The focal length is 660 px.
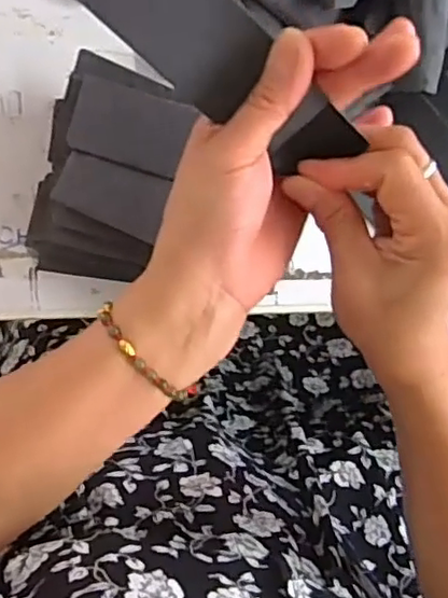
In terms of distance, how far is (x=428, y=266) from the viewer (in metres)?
0.309

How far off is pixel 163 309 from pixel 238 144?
0.270 feet

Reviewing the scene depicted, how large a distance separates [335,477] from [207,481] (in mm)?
195

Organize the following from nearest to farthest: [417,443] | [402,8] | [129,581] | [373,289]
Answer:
[129,581], [373,289], [417,443], [402,8]

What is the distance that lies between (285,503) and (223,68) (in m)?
0.281

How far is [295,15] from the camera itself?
1.577 feet

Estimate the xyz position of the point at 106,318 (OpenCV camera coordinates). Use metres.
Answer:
(-0.058, 0.010, 0.323)

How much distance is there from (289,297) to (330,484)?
0.188m

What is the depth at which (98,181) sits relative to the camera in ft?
1.395

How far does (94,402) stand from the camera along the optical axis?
1.056ft

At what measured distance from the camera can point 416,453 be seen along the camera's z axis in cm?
37.2

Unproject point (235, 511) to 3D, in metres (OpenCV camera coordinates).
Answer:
(0.007, 0.134, 0.409)

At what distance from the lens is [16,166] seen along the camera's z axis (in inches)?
18.43

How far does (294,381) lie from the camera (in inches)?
29.62

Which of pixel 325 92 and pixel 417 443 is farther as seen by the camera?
pixel 417 443

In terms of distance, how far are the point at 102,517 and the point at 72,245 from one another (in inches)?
6.86

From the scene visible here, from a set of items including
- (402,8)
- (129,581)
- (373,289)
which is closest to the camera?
(129,581)

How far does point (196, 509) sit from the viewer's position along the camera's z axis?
1.304ft

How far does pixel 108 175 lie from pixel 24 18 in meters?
0.143

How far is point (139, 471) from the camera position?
436 millimetres

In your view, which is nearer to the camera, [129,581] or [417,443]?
[129,581]

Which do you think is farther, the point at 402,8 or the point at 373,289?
the point at 402,8

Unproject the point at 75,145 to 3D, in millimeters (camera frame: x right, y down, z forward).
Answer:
(-93, -95, 421)
